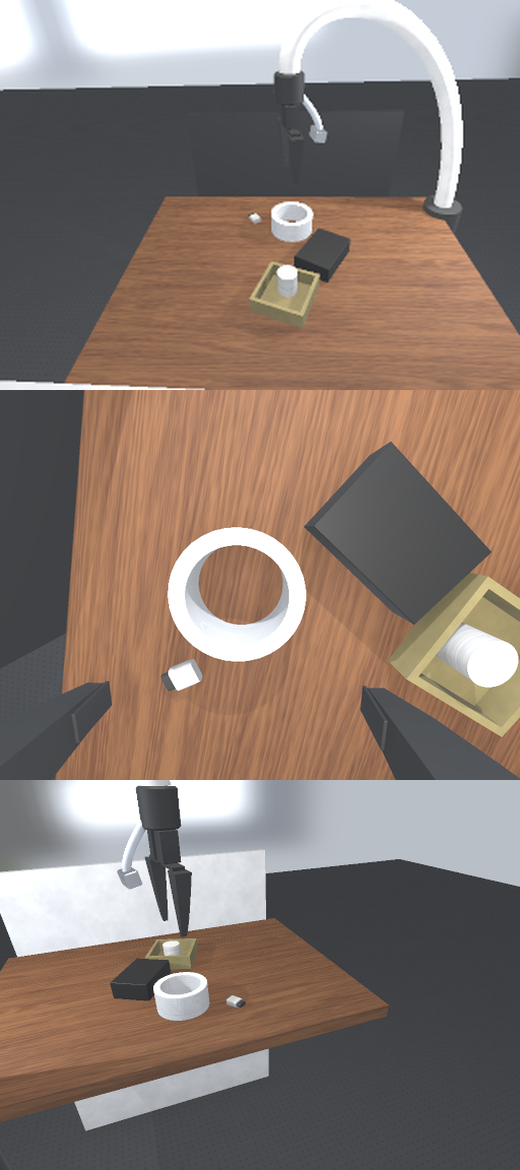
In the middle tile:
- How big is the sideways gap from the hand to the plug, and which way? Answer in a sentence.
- It comes to 6.6 cm to the left.
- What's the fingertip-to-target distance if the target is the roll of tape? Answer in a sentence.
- The roll of tape is 13.7 cm away.
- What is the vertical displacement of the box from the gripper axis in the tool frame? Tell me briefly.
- 4.9 cm up.
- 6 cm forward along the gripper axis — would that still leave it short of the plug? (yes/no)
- Yes.
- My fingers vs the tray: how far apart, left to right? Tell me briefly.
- 15.4 cm to the right.
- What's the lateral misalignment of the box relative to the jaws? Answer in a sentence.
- It comes to 10.7 cm to the right.
